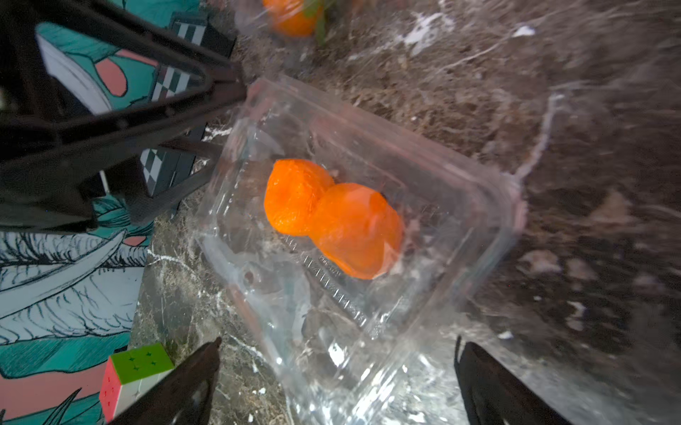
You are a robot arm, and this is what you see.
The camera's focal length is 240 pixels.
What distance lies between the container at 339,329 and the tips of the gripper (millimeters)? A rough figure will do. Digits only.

92

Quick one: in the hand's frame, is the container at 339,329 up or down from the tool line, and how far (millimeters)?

down: 65

